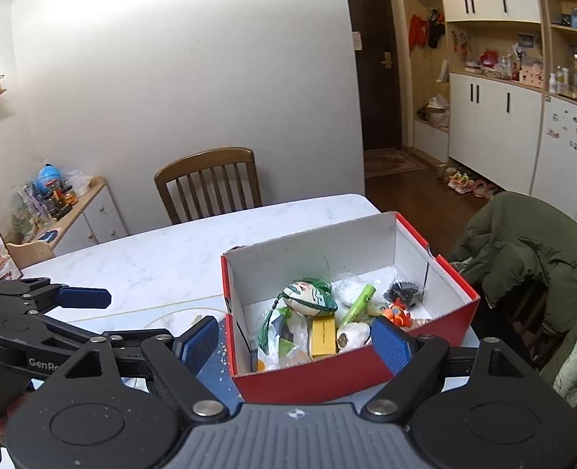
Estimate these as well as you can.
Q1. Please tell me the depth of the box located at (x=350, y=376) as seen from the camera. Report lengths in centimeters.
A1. 28.1

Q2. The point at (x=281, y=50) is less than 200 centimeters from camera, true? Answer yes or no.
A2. Yes

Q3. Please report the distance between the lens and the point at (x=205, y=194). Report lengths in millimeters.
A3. 1303

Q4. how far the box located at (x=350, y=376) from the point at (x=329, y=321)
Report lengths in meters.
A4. 0.106

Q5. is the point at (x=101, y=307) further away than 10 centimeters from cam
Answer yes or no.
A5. Yes

